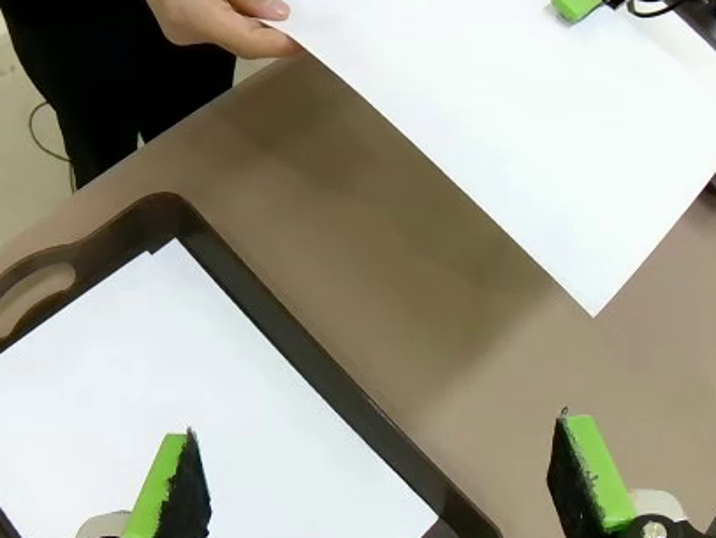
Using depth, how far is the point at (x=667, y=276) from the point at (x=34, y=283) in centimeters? ~57.4 cm.
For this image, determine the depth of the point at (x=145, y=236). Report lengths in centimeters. ~48.4 cm.
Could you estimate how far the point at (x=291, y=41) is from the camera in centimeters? ~36.5 cm.
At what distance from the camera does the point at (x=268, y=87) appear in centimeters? ~56.8 cm.
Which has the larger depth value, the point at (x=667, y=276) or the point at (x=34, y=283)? The point at (x=667, y=276).
